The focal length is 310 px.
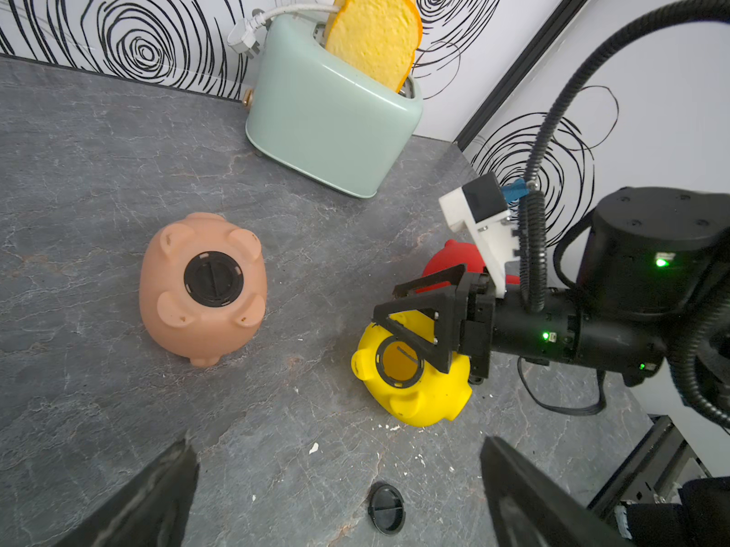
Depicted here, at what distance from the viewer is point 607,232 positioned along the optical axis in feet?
0.659

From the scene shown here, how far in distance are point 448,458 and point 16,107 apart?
62.0 centimetres

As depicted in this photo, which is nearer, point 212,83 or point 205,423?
point 205,423

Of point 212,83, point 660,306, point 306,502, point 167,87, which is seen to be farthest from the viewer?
point 212,83

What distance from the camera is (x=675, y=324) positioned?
0.218 metres

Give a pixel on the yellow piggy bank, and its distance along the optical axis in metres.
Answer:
(418, 383), 0.288 metres

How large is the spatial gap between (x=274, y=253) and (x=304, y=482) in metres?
0.240

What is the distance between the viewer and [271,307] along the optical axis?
0.346 metres

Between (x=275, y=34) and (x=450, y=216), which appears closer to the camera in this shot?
(x=450, y=216)

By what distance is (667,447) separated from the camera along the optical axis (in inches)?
22.75

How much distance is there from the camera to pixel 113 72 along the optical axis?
17.12 inches

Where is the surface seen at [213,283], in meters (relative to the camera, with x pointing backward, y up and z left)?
(-0.230, -0.007, 0.120)

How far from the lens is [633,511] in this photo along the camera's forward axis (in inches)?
16.60

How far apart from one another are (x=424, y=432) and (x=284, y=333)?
0.194 m

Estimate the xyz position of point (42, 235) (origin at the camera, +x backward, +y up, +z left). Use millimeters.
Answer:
(-265, 34, 308)

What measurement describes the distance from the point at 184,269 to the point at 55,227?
180mm

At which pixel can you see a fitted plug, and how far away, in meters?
(214, 279), 0.231 meters

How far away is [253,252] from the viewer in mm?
249

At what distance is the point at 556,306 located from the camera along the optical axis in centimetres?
24.9
